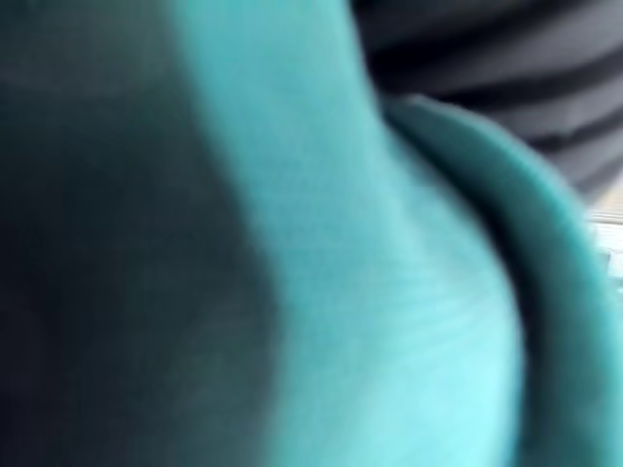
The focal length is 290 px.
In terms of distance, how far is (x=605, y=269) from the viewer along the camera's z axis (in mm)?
40

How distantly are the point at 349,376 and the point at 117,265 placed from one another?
25mm

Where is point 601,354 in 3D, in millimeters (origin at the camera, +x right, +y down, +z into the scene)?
(37, 15, 39)

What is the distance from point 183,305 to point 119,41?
27 millimetres

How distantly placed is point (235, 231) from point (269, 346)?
12 millimetres

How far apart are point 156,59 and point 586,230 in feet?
0.186

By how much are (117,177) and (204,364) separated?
0.78 inches

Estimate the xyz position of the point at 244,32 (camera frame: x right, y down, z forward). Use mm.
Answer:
(-8, -23, 31)

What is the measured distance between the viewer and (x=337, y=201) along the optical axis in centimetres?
3.3

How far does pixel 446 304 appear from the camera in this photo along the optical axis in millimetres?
36

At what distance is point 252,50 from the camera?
0.032 metres

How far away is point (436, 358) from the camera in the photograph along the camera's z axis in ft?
0.114

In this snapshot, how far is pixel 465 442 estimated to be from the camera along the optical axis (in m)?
0.037

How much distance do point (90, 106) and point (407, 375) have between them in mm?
43

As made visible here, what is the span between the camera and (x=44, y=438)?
0.024 metres

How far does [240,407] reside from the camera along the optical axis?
2.6 cm

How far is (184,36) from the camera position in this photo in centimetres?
3.0

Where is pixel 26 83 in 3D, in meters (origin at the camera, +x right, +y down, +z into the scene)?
(-0.027, -0.015, 0.027)
